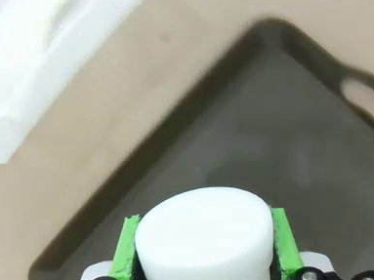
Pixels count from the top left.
Question: How much distance separates the camera from the spot at pixel (273, 136)?
Answer: 0.322m.

Question: How far is the spot at pixel (180, 132) from where the picture was taken?
Answer: 0.338m.

Question: Which is at less depth: the tray @ (328, 164) or the spot at pixel (54, 7)?
Answer: The tray @ (328, 164).

